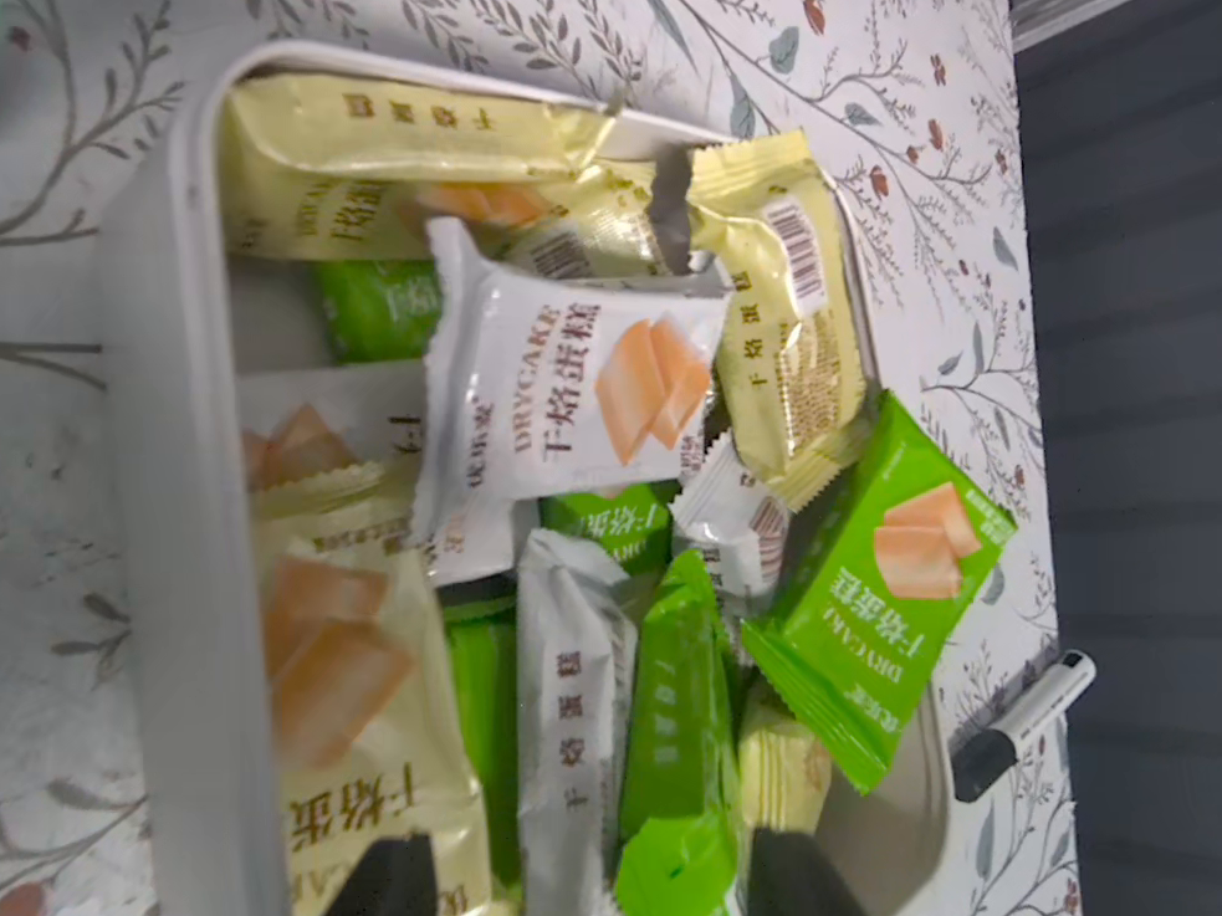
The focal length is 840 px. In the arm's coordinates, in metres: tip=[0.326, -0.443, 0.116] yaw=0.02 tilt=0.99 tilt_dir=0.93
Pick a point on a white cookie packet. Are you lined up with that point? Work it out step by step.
White cookie packet: at (320, 416)
Going straight down, the gripper lands at: (331, 802)
Gap right in the image ≈ -0.001 m
Gap up in the image ≈ 0.064 m
Image right, in the arm's axes = (cos(yaw), sin(yaw)) = (cos(0.02), sin(0.02)) = (1.000, 0.020)
Image up, in the arm's axes = (-sin(yaw), cos(yaw)) = (-0.020, 1.000)
Move = gap right · image right + gap up · image up = -0.001 · (1.000, 0.020) + 0.064 · (-0.020, 1.000) = (-0.002, 0.064) m
Goal = tip + move = (0.326, -0.443) + (-0.002, 0.064) = (0.324, -0.379) m
Distance to move = √((-0.002)² + 0.064²) = 0.064 m
Lined up (within 0.02 m)? 0.064 ≥ 0.02, so no
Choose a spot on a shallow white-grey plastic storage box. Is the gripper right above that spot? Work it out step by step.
Shallow white-grey plastic storage box: at (211, 318)
Going straight down, the gripper lands at: (331, 802)
Gap right in the image ≈ -0.033 m
Gap up in the image ≈ 0.067 m
Image right, in the arm's axes = (cos(yaw), sin(yaw)) = (cos(0.02), sin(0.02)) = (1.000, 0.020)
Image up, in the arm's axes = (-sin(yaw), cos(yaw)) = (-0.020, 1.000)
Move = gap right · image right + gap up · image up = -0.033 · (1.000, 0.020) + 0.067 · (-0.020, 1.000) = (-0.034, 0.066) m
Goal = tip + move = (0.326, -0.443) + (-0.034, 0.066) = (0.292, -0.377) m
Distance to move = √((-0.034)² + 0.066²) = 0.074 m
Lined up (within 0.02 m)? 0.074 ≥ 0.02, so no
